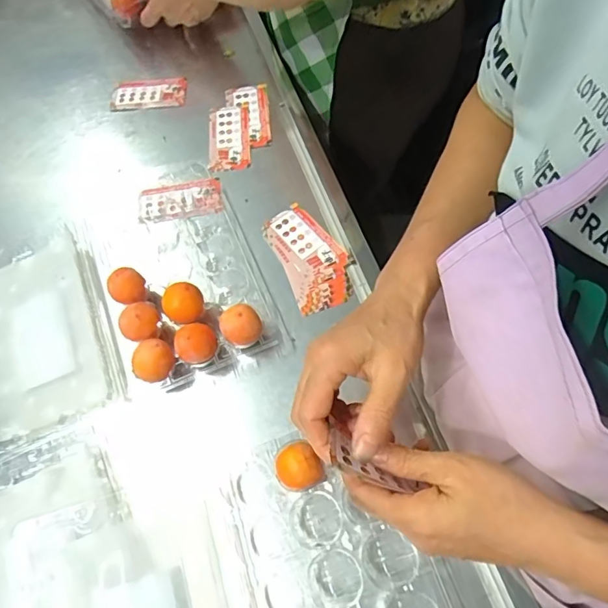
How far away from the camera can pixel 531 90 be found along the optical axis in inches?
10.30

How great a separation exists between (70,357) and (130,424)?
9.1 cm

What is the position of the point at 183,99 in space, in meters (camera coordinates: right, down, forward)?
(-0.159, -0.270, 0.630)

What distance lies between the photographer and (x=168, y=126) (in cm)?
61.1

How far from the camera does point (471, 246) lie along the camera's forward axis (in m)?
0.24

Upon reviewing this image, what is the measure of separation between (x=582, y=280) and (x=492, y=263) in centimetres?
4.1

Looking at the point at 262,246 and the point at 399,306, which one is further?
the point at 262,246

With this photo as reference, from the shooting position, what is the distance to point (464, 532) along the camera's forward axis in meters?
0.26

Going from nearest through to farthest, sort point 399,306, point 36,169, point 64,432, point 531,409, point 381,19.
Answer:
1. point 531,409
2. point 399,306
3. point 64,432
4. point 381,19
5. point 36,169

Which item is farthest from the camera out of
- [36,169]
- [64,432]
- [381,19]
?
[36,169]

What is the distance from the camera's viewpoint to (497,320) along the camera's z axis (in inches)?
9.42

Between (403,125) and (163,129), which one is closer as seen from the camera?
(163,129)

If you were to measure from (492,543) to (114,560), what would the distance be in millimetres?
299

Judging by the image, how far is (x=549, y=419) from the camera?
217mm

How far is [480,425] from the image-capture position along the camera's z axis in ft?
1.14

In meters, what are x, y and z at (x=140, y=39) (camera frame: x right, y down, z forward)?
(-0.239, -0.387, 0.698)

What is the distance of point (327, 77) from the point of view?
1.948 feet

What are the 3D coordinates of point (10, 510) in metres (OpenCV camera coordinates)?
(-0.264, 0.186, 0.429)

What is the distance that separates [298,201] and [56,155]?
31.1cm

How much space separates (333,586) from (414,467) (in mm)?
175

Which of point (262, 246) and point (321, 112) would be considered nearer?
point (262, 246)

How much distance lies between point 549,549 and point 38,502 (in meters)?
0.42

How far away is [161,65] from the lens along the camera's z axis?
67.1cm
